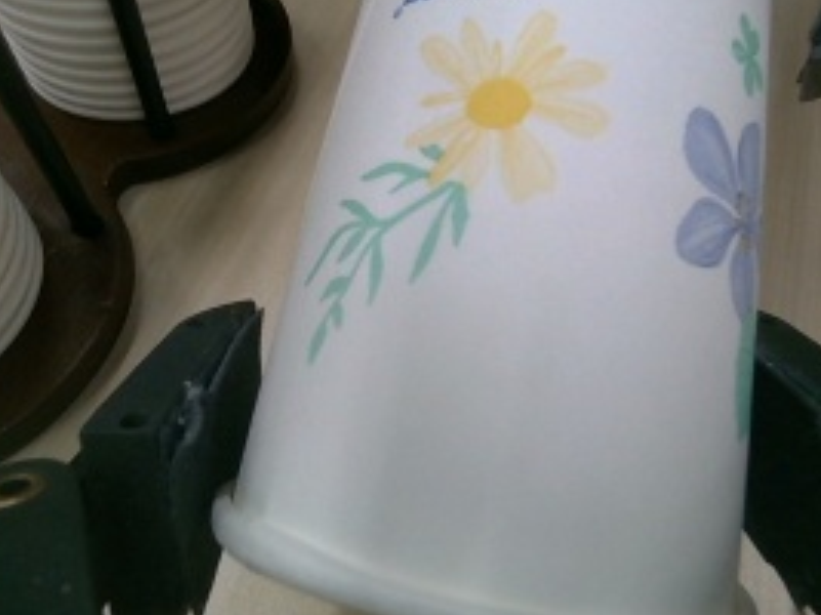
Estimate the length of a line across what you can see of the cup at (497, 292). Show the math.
Real span: about 4.1 cm
Edge pixels: (293, 287), (754, 300)
Span in pixels = sqrt((754 - 293)^2 + (300 - 287)^2) = 461 px
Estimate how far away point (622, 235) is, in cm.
5.3
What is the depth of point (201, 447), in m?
0.066
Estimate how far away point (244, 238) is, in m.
0.197
